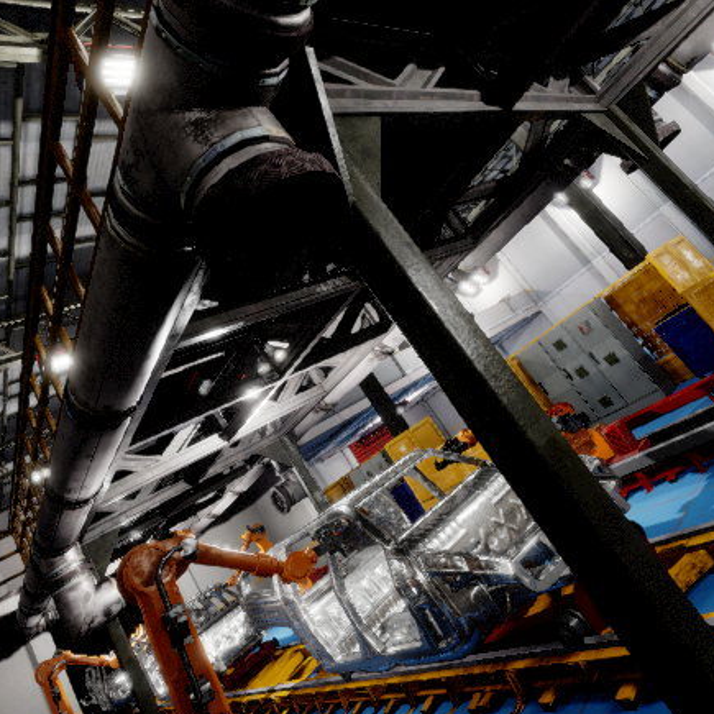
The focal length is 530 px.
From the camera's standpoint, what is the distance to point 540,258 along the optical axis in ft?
93.3

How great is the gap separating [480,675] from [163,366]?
3621mm

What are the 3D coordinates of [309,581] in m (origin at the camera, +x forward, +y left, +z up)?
(13.30, 1.18, -5.33)

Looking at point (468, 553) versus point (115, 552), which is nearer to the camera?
point (468, 553)

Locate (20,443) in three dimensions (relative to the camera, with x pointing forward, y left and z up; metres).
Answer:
(8.70, 5.57, -1.39)

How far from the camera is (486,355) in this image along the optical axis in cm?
193

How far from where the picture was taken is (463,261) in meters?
6.58

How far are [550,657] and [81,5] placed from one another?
8854 mm

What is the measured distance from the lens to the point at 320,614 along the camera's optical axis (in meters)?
6.41

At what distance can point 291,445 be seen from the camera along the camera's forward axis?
34.7 ft

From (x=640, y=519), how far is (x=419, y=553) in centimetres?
282

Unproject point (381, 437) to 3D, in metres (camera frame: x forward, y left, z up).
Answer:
(34.85, -1.51, -5.01)

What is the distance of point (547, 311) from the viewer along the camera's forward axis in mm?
29195

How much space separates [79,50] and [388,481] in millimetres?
4502

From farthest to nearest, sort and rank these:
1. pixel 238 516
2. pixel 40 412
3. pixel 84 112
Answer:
pixel 238 516 > pixel 40 412 > pixel 84 112

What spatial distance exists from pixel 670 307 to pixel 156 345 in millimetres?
10062

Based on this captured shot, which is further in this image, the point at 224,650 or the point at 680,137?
the point at 680,137

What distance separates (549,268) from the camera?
2832 cm

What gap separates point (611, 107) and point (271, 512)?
17.3 metres

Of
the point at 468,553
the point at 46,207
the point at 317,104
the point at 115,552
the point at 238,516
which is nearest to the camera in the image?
the point at 317,104

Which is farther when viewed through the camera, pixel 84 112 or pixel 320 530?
pixel 320 530

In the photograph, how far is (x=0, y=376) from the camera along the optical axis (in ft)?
44.9

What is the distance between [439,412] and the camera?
123 ft
